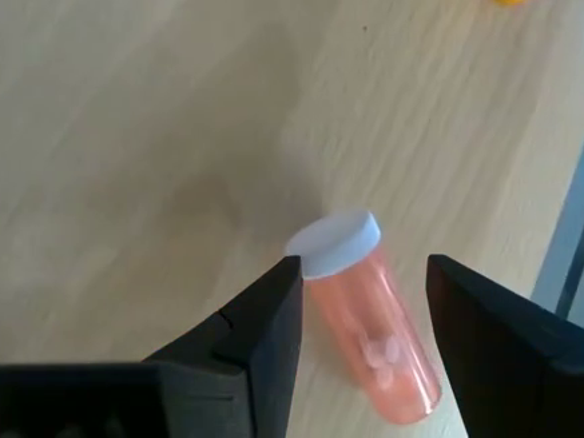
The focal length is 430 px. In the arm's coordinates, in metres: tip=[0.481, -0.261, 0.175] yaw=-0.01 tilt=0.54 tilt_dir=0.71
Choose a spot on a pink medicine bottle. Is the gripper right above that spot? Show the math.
Pink medicine bottle: pixel (350, 286)
Where the gripper would land: (357, 266)
Gap right in the picture: about 0.002 m
Gap up in the picture: about -0.007 m
Picture right, in the arm's axes = (cos(yaw), sin(yaw)) = (cos(-0.01), sin(-0.01)) = (1.000, -0.010)
Picture up, in the arm's axes = (-sin(yaw), cos(yaw)) = (0.010, 1.000)
Move = gap right * picture right + gap up * picture up = 0.002 * (1.000, -0.010) + (-0.007) * (0.010, 1.000) = (0.002, -0.007) m
New position = tip + move = (0.481, -0.261) + (0.002, -0.007) = (0.483, -0.268) m
Distance to move = sqrt(0.002^2 + (-0.007)^2) = 0.007 m
Lined up (within 0.02 m)? 0.007 < 0.02, so yes
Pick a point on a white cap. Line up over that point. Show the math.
White cap: pixel (338, 239)
Where the gripper would land: (357, 266)
Gap right in the picture: about -0.005 m
Gap up in the picture: about 0.007 m
Picture right, in the arm's axes = (cos(yaw), sin(yaw)) = (cos(-0.01), sin(-0.01)) = (1.000, -0.010)
Picture up, in the arm's axes = (-sin(yaw), cos(yaw)) = (0.010, 1.000)
Move = gap right * picture right + gap up * picture up = -0.005 * (1.000, -0.010) + 0.007 * (0.010, 1.000) = (-0.005, 0.007) m
New position = tip + move = (0.481, -0.261) + (-0.005, 0.007) = (0.476, -0.254) m
Distance to move = sqrt((-0.005)^2 + 0.007^2) = 0.009 m
Lined up before moving (within 0.02 m)? 0.009 < 0.02, so yes
